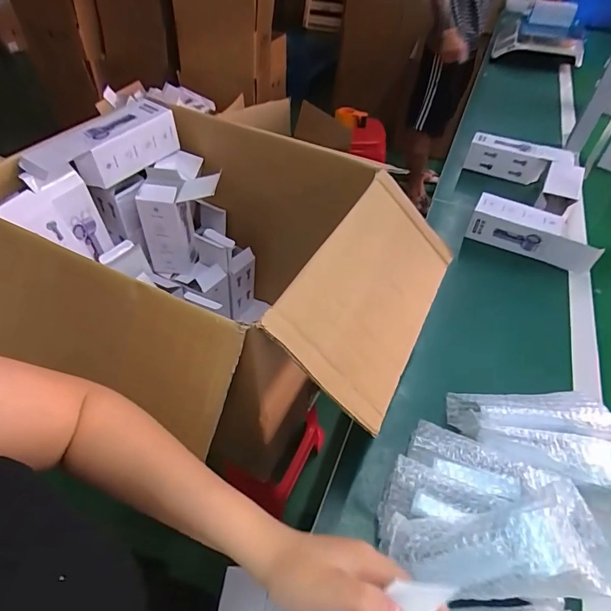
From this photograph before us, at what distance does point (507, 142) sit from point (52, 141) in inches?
41.10

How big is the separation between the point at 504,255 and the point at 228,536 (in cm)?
79.5

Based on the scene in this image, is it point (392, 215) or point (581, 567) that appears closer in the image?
point (581, 567)

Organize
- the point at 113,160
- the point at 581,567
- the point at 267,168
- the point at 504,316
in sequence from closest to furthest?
the point at 581,567 < the point at 113,160 < the point at 267,168 < the point at 504,316

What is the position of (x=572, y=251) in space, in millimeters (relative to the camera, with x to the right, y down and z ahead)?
(525, -106, 784)

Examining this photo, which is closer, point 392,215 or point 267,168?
point 392,215

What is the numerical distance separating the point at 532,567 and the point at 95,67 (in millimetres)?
2636

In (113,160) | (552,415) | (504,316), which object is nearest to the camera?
(552,415)

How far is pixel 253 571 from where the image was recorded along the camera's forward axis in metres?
0.259

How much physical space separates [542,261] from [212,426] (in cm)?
74.5

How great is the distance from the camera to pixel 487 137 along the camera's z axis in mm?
1068

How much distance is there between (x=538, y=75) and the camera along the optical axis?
1.731 meters

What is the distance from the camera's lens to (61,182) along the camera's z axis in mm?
624

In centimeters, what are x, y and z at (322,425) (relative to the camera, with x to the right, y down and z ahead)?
(5.5, 39.8, 132.4)

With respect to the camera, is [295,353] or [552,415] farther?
[552,415]

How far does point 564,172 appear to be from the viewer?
0.960 metres

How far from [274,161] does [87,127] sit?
12.06 inches

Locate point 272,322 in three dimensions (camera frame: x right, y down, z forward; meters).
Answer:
(-0.033, 0.017, 0.395)

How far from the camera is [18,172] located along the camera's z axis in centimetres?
59.2

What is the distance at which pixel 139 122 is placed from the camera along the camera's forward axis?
67.7 centimetres

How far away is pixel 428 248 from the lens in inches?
23.06

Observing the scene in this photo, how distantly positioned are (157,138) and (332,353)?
520 mm

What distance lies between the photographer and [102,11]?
6.737ft
